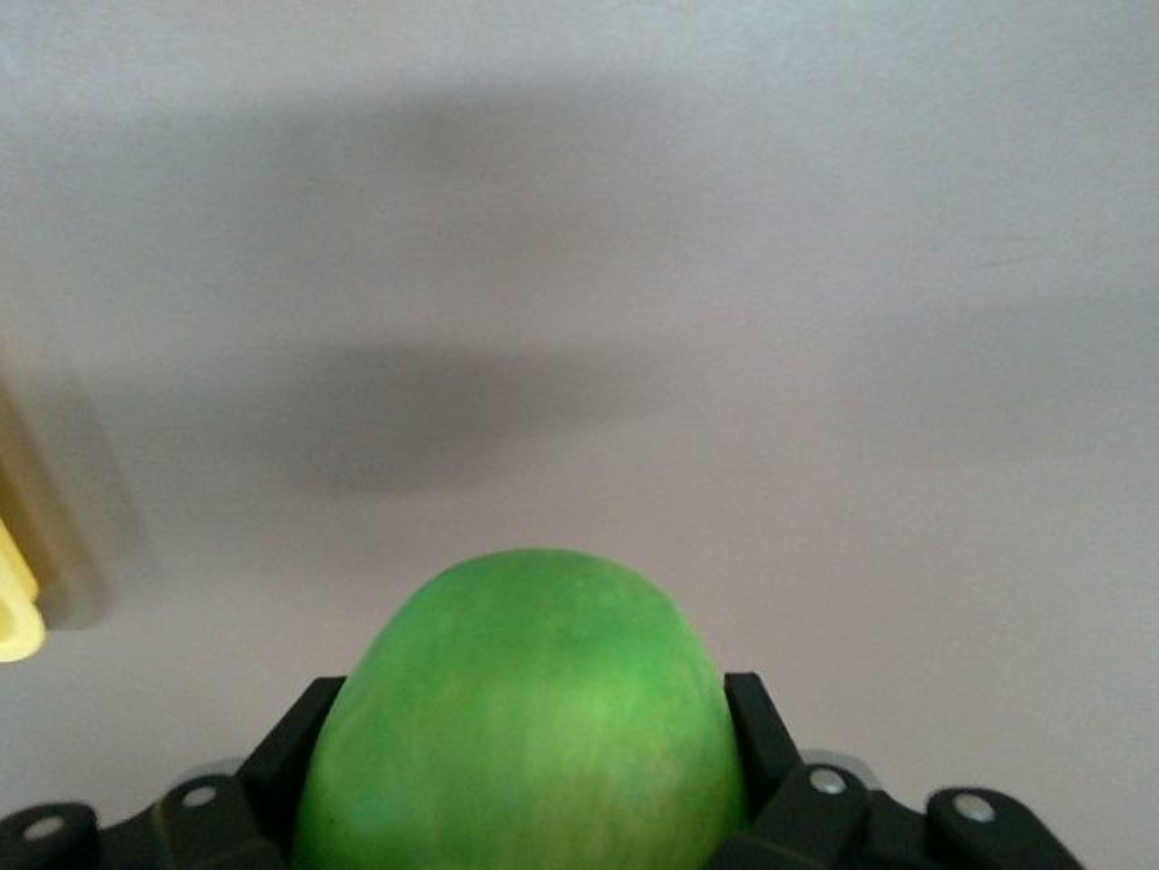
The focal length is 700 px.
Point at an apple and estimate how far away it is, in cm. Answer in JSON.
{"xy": [533, 720], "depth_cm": 10.7}
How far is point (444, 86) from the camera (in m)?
0.28
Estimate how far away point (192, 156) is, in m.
0.30
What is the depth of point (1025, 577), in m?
0.39
